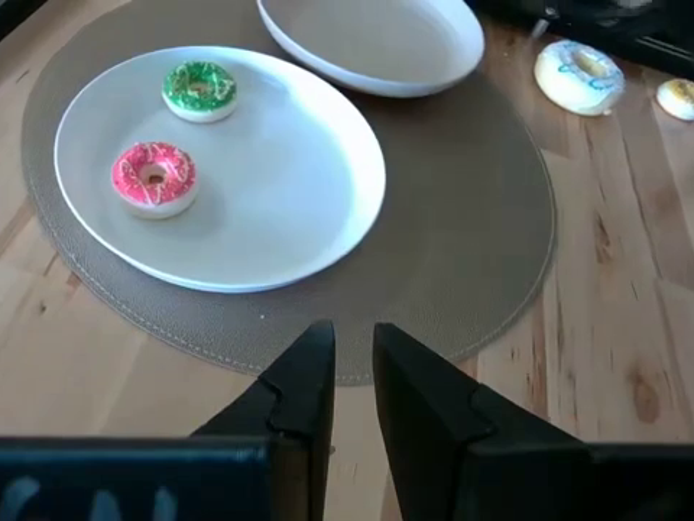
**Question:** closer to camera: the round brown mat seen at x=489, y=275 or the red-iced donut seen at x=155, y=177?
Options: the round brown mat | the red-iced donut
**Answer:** the red-iced donut

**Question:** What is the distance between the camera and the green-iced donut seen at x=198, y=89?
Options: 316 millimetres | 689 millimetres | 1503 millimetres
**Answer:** 316 millimetres

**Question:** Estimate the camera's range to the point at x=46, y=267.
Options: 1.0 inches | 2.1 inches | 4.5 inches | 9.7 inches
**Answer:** 9.7 inches

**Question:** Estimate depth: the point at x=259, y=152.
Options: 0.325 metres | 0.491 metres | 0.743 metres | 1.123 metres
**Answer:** 0.325 metres

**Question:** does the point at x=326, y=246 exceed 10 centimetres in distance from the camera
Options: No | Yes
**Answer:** Yes

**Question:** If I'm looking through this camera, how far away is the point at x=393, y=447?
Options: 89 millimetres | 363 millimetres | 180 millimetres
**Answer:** 89 millimetres

